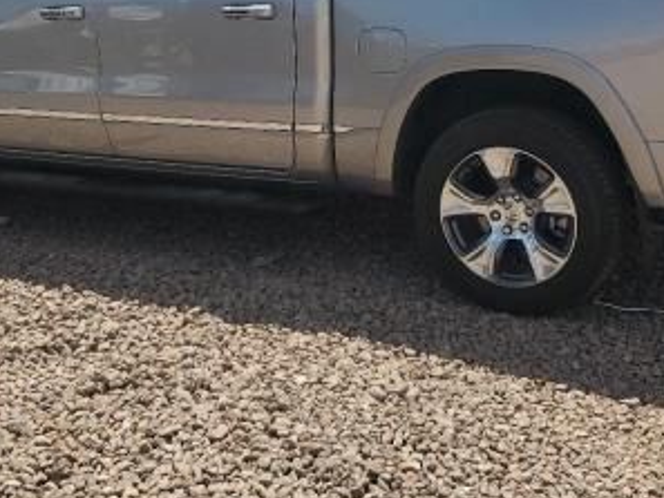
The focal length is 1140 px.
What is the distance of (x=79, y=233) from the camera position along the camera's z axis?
6015mm

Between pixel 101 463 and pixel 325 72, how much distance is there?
197cm

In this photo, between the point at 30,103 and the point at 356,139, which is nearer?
the point at 356,139

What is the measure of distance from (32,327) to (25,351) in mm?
264

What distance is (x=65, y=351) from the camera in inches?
174

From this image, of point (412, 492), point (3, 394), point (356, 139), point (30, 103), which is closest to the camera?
point (412, 492)

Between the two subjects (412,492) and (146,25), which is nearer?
(412,492)

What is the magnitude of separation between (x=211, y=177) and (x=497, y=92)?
57.7 inches

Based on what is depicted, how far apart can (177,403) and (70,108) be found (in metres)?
2.17

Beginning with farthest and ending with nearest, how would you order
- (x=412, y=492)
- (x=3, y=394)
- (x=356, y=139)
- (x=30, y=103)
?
(x=30, y=103), (x=356, y=139), (x=3, y=394), (x=412, y=492)

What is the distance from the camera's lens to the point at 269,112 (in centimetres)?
496

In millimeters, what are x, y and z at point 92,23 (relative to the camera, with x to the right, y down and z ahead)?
(-1137, -1073, 5359)

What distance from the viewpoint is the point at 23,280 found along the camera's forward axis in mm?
5272

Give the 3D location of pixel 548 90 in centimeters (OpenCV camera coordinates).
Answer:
(86, -63, 448)

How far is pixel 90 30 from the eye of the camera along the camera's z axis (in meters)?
5.38

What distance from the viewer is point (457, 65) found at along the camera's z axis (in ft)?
14.6

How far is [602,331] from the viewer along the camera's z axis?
444cm

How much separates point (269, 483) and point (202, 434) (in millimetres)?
391

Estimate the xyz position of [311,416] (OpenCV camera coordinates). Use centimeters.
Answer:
(-7, 55, 381)

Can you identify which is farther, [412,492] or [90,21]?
[90,21]

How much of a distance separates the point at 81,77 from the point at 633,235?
8.85 feet

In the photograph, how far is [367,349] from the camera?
4.35m

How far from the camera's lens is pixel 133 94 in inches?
210
